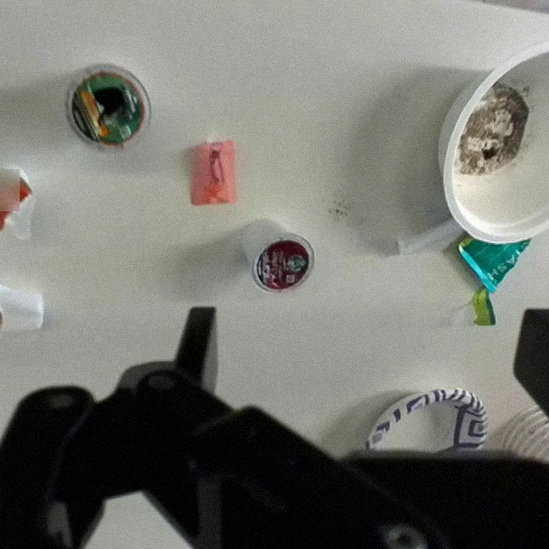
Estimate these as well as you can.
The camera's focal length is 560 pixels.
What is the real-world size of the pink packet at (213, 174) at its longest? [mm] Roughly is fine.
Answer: 47
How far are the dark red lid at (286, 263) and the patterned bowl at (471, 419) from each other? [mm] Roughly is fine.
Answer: 324
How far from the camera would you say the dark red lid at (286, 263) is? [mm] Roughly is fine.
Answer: 407
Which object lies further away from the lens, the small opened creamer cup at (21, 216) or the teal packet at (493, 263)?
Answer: teal packet
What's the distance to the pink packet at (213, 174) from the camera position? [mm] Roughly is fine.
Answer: 394
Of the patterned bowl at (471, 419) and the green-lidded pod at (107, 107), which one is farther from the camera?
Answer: patterned bowl
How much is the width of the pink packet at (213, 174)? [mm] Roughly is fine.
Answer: 32
